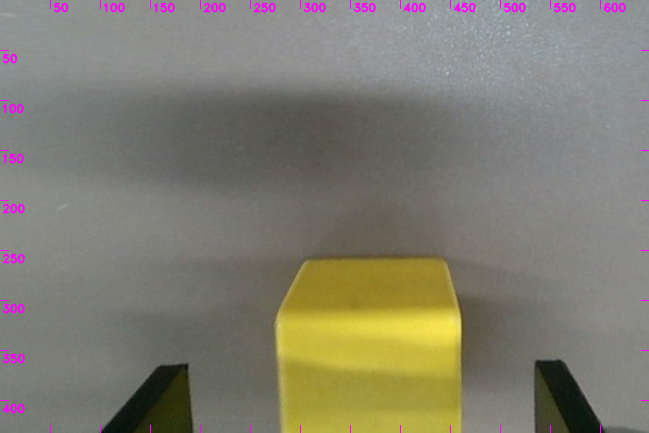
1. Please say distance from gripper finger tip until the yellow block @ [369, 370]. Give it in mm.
11 millimeters
